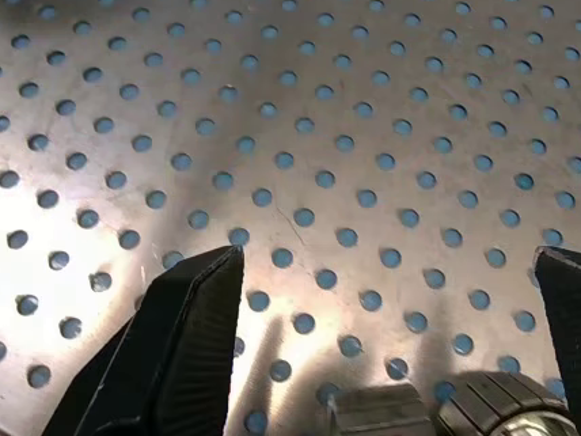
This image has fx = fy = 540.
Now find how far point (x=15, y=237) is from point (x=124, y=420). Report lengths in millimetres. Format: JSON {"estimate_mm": 143}
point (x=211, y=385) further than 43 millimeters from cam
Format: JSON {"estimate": true}
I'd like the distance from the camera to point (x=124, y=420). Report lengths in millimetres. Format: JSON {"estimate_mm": 60}
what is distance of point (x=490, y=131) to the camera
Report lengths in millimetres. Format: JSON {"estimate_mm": 198}
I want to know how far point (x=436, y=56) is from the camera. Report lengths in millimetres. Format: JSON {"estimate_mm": 210}
